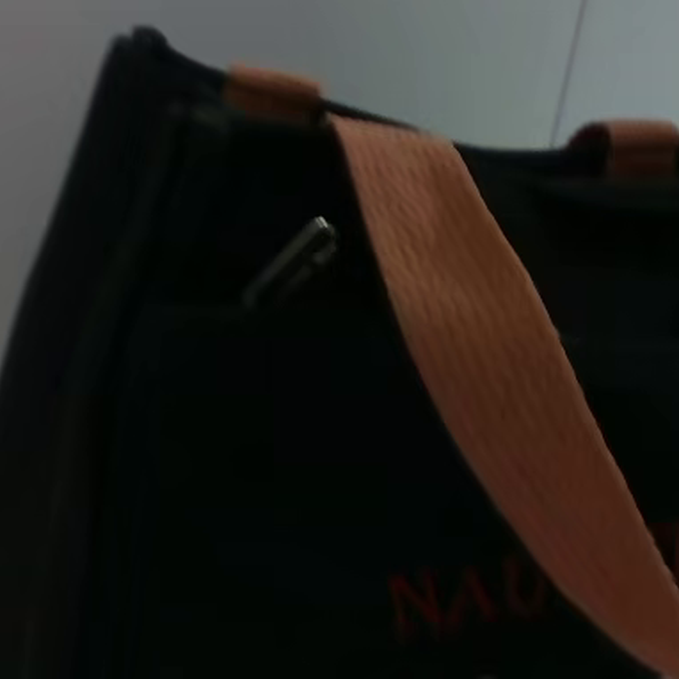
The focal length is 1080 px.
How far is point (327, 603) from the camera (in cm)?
21.6
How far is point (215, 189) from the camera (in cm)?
20.4
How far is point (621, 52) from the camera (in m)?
0.671
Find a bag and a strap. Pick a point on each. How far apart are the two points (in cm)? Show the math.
Bag: pixel (263, 500), depth ≈ 21.0 cm
Strap: pixel (477, 342), depth ≈ 20.7 cm
Offset across the image ≈ 5.1 cm
Depth offset = 21.0 - 20.7 = 0.3 cm
Distance = √(offset across the image² + depth offset²) = √(5.1² + 0.3²) = 5.1 cm
